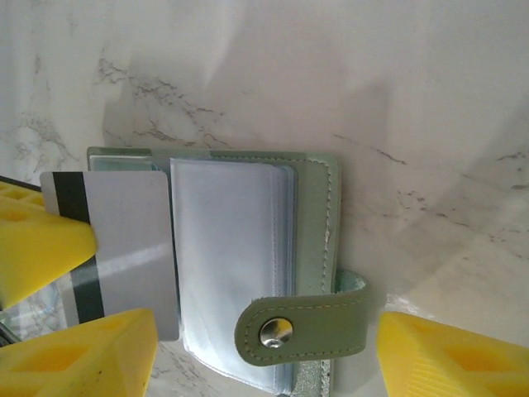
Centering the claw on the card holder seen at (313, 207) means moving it 0.017 m to the right and 0.021 m up.
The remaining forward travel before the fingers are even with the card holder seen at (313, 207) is 0.036 m.
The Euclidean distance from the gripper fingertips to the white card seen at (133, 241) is 0.083 m.
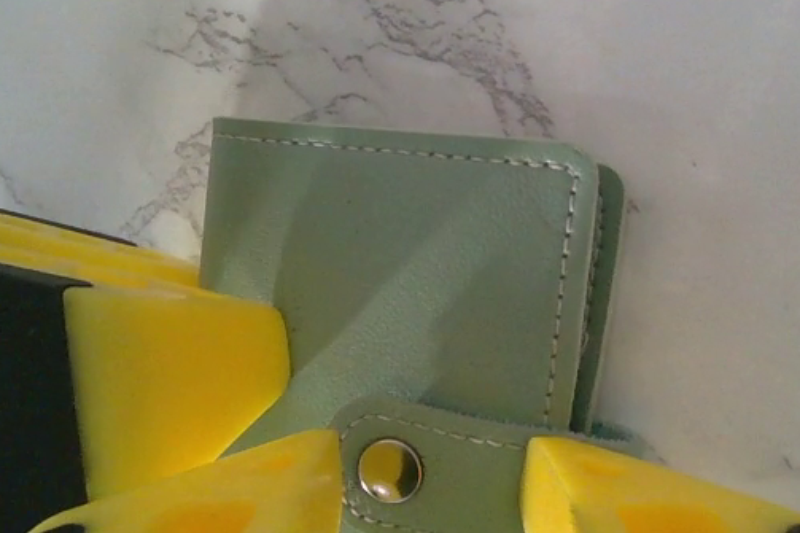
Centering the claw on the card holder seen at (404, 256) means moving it 0.005 m to the left and 0.026 m up.
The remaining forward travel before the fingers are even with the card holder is 0.017 m.
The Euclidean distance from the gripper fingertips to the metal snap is 0.009 m.
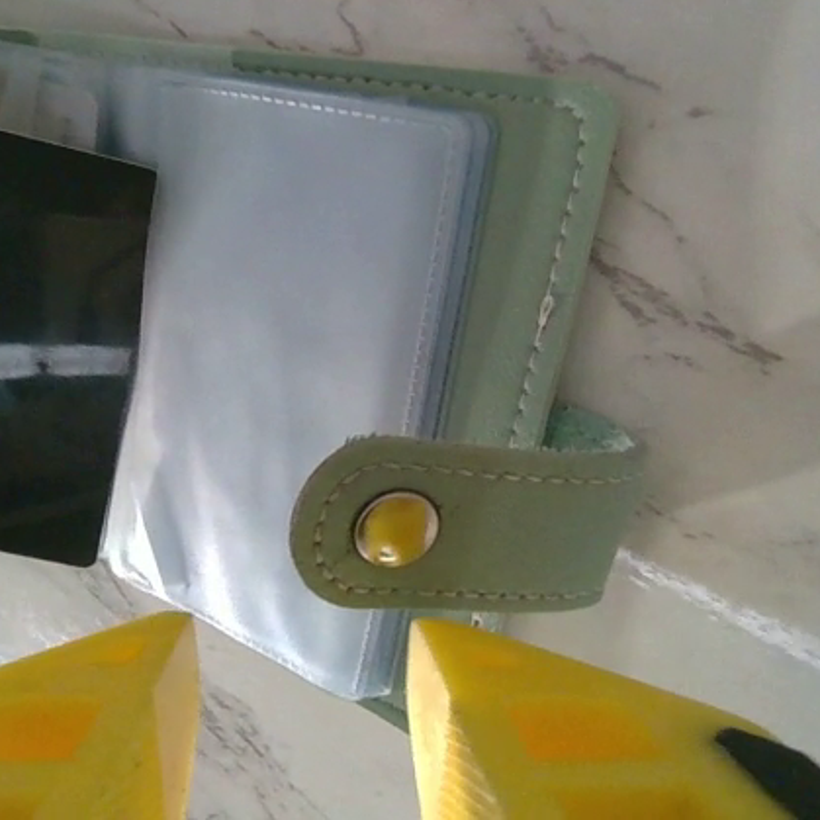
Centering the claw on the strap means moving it 0.020 m to the right and 0.016 m up.
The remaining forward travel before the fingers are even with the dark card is 0.055 m.
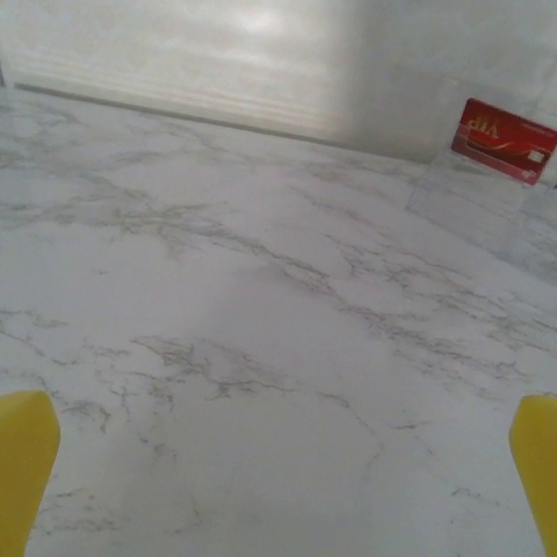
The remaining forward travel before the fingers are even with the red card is 0.349 m.
